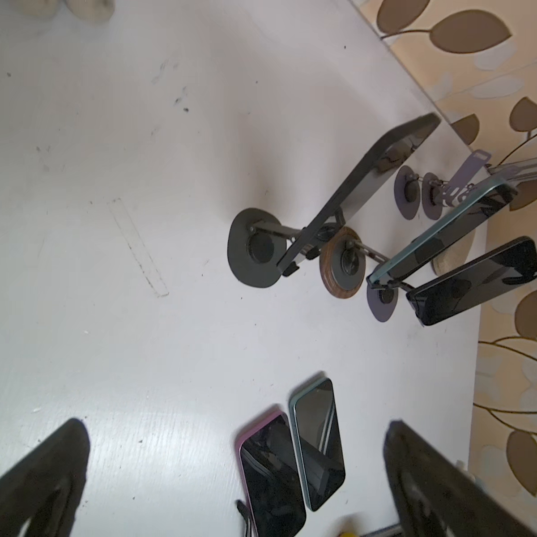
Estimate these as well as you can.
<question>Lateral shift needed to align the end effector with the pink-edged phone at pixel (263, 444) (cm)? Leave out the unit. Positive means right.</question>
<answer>+2.9</answer>
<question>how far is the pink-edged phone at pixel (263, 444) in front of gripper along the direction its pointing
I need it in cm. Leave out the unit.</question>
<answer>14.6</answer>
